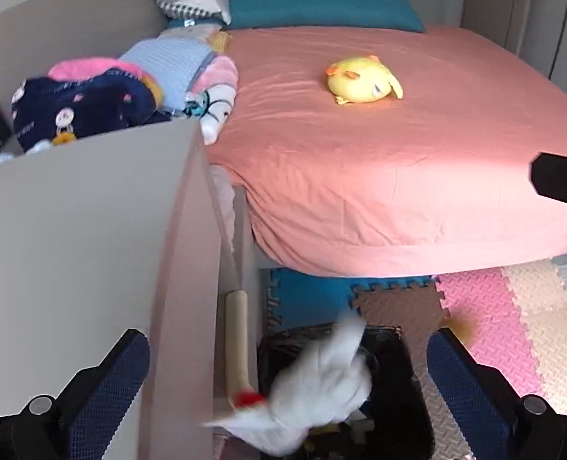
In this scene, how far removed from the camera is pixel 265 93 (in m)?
0.956

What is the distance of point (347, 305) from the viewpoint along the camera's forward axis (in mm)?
996

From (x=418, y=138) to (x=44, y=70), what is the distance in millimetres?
953

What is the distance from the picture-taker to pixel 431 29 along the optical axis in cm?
162.4

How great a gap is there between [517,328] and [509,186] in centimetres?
47.4

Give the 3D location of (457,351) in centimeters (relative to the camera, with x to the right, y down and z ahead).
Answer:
(5.1, 3.5, 8.6)

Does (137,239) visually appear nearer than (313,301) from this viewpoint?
Yes

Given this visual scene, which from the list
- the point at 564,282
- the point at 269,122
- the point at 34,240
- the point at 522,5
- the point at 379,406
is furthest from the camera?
the point at 522,5

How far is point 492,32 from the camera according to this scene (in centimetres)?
210.8

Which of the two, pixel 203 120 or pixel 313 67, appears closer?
pixel 203 120

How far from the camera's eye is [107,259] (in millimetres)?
216

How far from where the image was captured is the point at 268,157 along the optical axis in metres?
0.747

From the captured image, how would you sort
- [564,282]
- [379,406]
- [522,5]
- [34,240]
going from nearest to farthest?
[34,240] < [379,406] < [564,282] < [522,5]

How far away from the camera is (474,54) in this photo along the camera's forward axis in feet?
4.297

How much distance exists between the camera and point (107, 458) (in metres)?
0.127

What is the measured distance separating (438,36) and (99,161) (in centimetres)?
187.9

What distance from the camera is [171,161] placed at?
0.287 metres

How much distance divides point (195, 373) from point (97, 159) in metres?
0.228

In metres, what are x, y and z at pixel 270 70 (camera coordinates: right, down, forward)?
(-0.047, -0.557, 1.092)

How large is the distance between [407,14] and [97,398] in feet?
6.707

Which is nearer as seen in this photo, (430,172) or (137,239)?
(137,239)

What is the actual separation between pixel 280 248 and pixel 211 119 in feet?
1.202

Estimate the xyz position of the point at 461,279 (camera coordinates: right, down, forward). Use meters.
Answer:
(0.596, 0.159, 1.020)
